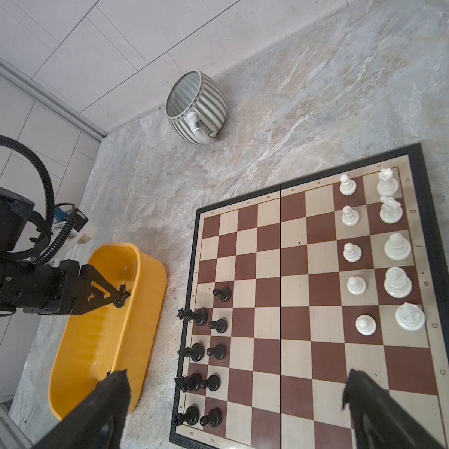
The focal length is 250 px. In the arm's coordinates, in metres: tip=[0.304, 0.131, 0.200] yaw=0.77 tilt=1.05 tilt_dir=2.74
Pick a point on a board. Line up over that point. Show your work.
Board: at (269, 237)
Going straight down, the gripper lands at: (346, 377)
Offset right in the image ≈ -0.057 m
Offset up in the image ≈ 0.143 m
Image right, in the arm's axes = (cos(yaw), sin(yaw)) = (cos(0.77), sin(0.77)) = (0.718, 0.696)
Image up, in the arm's axes = (-sin(yaw), cos(yaw)) = (-0.696, 0.718)
Move = offset right · image right + offset up · image up = -0.057 · (0.718, 0.696) + 0.143 · (-0.696, 0.718) = (-0.140, 0.063) m
Goal = tip + move = (0.304, 0.131) + (-0.140, 0.063) = (0.164, 0.194) m
Length of the move = √((-0.140)² + 0.063²) = 0.154 m
Lined up to begin with (within 0.02 m)? 0.154 ≥ 0.02, so no
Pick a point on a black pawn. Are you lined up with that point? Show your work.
Black pawn: at (212, 418)
Going straight down, the gripper lands at: (346, 377)
Offset right in the image ≈ -0.139 m
Offset up in the image ≈ -0.036 m
Image right, in the arm's axes = (cos(yaw), sin(yaw)) = (cos(0.77), sin(0.77)) = (0.718, 0.696)
Image up, in the arm's axes = (-sin(yaw), cos(yaw)) = (-0.696, 0.718)
Move = offset right · image right + offset up · image up = -0.139 · (0.718, 0.696) + (-0.036) · (-0.696, 0.718) = (-0.075, -0.123) m
Goal = tip + move = (0.304, 0.131) + (-0.075, -0.123) = (0.229, 0.008) m
Length of the move = √((-0.075)² + (-0.123)²) = 0.144 m
Lined up (within 0.02 m)? 0.144 ≥ 0.02, so no
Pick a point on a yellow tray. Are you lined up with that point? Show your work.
Yellow tray: at (107, 339)
Going straight down, the gripper lands at: (346, 377)
Offset right in the image ≈ -0.397 m
Offset up in the image ≈ 0.060 m
Image right, in the arm's axes = (cos(yaw), sin(yaw)) = (cos(0.77), sin(0.77)) = (0.718, 0.696)
Image up, in the arm's axes = (-sin(yaw), cos(yaw)) = (-0.696, 0.718)
Move = offset right · image right + offset up · image up = -0.397 · (0.718, 0.696) + 0.060 · (-0.696, 0.718) = (-0.327, -0.233) m
Goal = tip + move = (0.304, 0.131) + (-0.327, -0.233) = (-0.023, -0.102) m
Length of the move = √((-0.327)² + (-0.233)²) = 0.402 m
Lined up (within 0.02 m)? 0.402 ≥ 0.02, so no
